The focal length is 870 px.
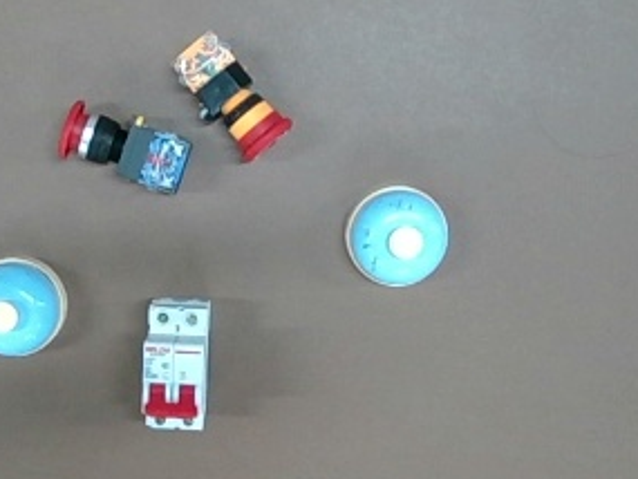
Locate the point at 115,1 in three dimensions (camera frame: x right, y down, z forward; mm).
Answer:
(-127, -149, 534)

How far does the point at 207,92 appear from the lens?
0.519 meters

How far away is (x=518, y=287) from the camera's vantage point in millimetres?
575

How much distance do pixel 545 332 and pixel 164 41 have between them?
310 millimetres

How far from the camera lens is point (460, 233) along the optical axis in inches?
22.36

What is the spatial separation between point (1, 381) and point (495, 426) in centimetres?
33.0

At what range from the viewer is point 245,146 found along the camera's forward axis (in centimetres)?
52.4

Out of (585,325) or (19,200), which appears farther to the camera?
(585,325)

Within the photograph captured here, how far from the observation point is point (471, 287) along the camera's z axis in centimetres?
57.3

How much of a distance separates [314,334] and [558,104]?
21.5 centimetres

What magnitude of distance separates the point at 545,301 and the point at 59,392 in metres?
0.325

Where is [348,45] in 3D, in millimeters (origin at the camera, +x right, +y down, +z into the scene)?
(17, -121, 548)

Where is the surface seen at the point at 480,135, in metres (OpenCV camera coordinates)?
(0.102, -0.066, 0.561)

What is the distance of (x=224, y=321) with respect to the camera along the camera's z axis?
56.4cm

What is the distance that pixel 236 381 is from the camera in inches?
22.44

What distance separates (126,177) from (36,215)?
0.063m

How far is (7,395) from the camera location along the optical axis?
560mm

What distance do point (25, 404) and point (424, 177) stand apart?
0.986 ft

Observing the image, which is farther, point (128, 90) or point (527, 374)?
point (527, 374)

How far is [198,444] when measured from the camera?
57.3cm
